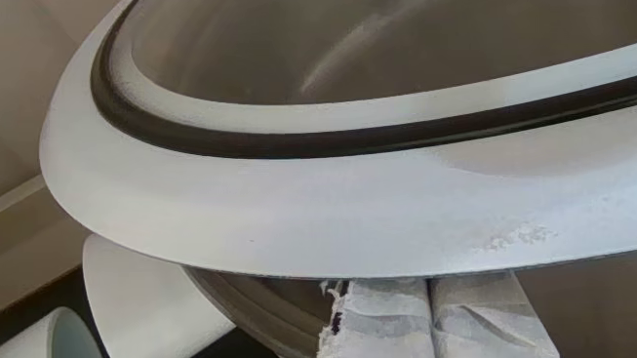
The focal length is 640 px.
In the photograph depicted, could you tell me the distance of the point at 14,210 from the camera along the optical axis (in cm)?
43.7

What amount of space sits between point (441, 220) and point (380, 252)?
1.1 cm

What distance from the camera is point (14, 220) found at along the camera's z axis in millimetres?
439

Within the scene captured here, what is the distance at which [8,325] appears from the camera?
39.2cm

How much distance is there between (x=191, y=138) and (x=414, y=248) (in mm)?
55

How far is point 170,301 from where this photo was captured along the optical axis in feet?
0.723

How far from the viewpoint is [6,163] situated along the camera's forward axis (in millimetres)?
441

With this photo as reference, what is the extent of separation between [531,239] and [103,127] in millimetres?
101

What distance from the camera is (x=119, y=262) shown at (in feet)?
0.766

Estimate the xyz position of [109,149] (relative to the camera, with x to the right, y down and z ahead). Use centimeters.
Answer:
(-4.5, -0.6, 14.1)

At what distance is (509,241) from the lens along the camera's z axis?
0.294ft

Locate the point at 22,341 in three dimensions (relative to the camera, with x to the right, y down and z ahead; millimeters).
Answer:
(-106, 59, 232)

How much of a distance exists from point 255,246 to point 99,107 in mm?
69

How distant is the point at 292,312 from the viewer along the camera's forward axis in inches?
6.15

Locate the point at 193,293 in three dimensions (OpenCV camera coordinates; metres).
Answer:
(-0.043, 0.040, 0.220)

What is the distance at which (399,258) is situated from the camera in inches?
3.77
